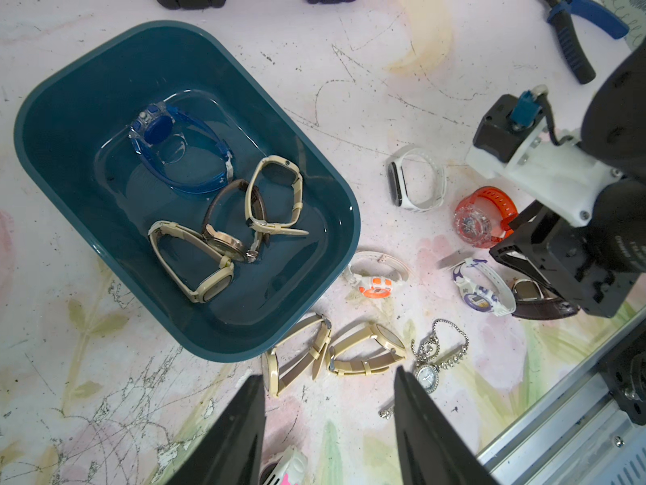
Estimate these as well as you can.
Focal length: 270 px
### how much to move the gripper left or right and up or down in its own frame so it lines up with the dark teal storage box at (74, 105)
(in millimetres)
left: 205, up: 77

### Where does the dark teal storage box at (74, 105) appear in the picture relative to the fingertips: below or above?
above

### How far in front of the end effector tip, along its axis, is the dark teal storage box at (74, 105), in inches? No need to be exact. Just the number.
7

